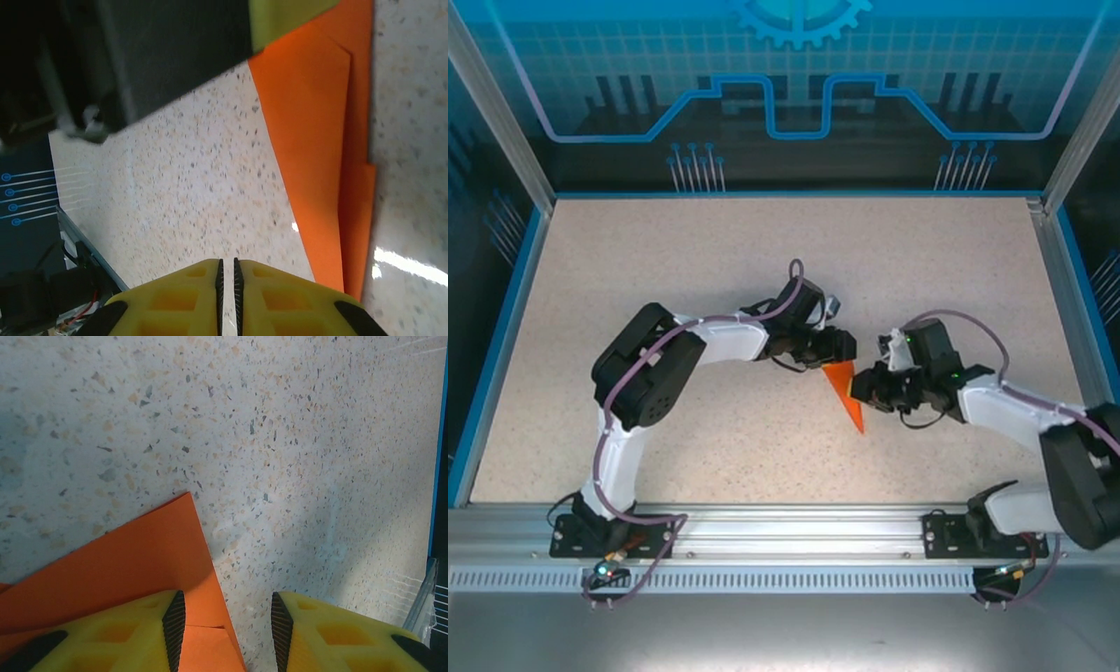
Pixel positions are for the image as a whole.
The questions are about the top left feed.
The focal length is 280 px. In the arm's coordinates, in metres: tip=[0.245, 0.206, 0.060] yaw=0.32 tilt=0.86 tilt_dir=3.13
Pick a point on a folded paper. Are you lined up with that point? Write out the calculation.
Folded paper: at (315, 139)
Going straight down, the gripper lands at: (313, 227)
Offset right in the image ~ -0.001 m
Offset up in the image ~ 0.041 m
Image right, in the arm's axes = (cos(yaw), sin(yaw)) = (cos(0.32), sin(0.32)) = (0.949, 0.315)
Image up, in the arm's axes = (-sin(yaw), cos(yaw)) = (-0.315, 0.949)
Move = offset right * image right + offset up * image up = -0.001 * (0.949, 0.315) + 0.041 * (-0.315, 0.949) = (-0.014, 0.039) m
New position = tip + move = (0.245, 0.206) + (-0.014, 0.039) = (0.231, 0.245) m
Length of the move = sqrt((-0.014)**2 + 0.039**2) = 0.041 m
Lined up (within 0.02 m)? 0.041 >= 0.02, so no
